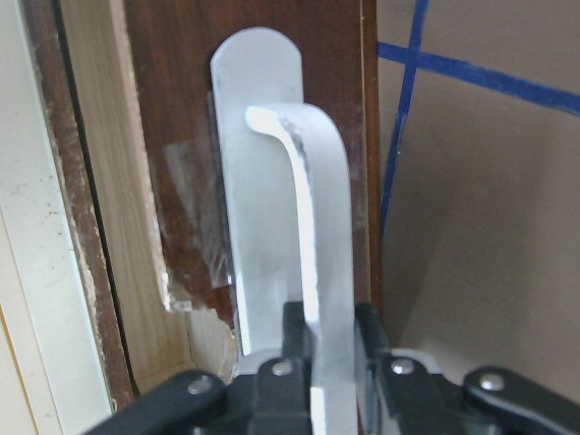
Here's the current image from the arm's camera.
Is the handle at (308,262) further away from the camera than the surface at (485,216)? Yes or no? No.
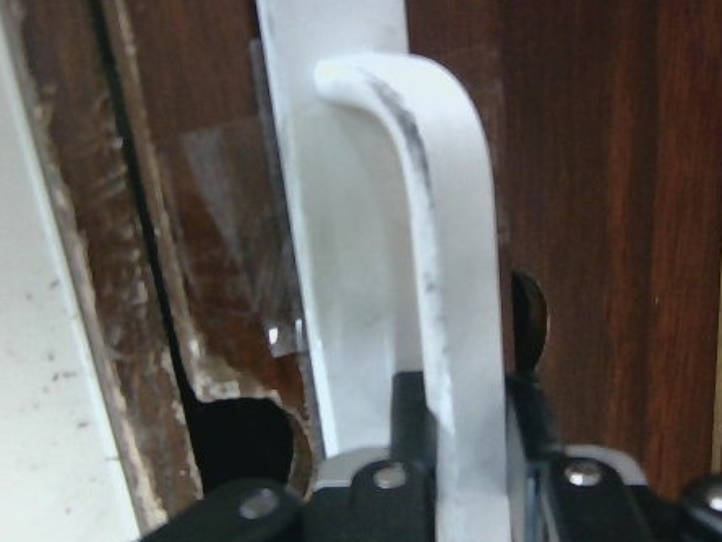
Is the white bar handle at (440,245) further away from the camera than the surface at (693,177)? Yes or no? No.
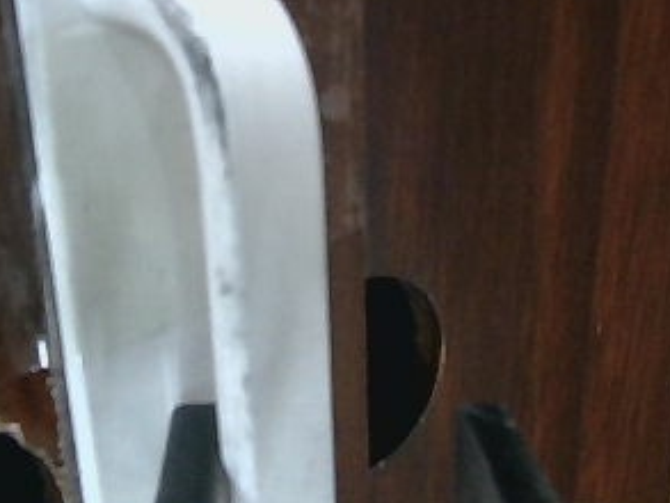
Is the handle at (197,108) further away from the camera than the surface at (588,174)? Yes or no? No.
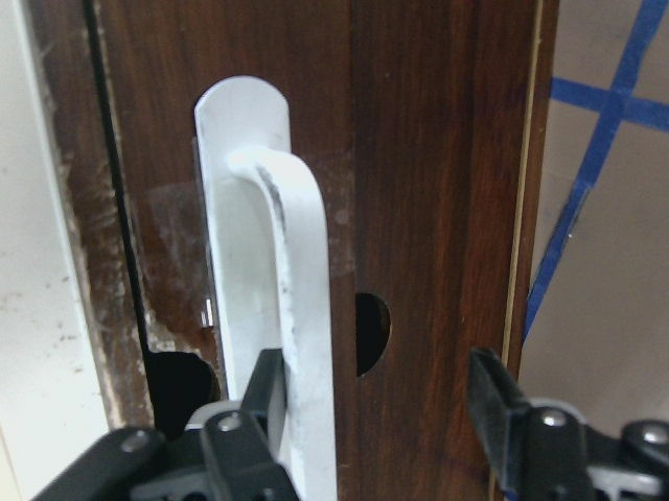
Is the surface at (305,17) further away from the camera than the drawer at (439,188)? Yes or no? No.
